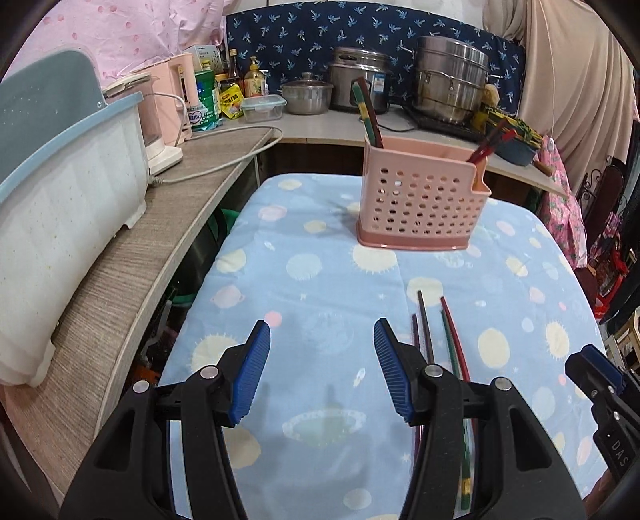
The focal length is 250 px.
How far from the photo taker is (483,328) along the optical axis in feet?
0.814

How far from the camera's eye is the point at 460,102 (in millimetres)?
605

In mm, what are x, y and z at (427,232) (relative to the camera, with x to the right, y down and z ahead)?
(152, -39, 325)

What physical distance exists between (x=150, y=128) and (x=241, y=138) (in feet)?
0.767

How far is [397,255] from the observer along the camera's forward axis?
0.333 meters

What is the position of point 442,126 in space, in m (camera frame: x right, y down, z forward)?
(0.416, -0.456, 0.680)

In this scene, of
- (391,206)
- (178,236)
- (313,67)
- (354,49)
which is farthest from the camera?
(313,67)

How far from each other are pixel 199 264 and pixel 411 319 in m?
0.441

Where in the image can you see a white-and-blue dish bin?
[60,193]

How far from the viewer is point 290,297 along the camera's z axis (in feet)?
0.930

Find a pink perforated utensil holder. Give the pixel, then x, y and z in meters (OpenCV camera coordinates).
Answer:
(419,205), at (0.126, -0.069, 0.291)

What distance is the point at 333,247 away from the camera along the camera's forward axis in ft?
1.126

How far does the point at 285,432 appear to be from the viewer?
180mm

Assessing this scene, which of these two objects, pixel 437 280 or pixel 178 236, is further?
pixel 437 280

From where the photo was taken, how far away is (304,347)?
0.790ft

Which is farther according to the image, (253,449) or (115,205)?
(115,205)

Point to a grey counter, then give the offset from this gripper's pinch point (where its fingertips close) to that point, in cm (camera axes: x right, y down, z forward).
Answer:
(132, 256), offset (-23.3, -3.8, 10.7)

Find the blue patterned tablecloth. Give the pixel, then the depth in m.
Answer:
(321, 287), 0.295 m

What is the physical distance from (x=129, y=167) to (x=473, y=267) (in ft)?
1.625

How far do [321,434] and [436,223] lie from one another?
0.291 m

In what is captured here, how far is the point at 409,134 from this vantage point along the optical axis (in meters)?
0.651
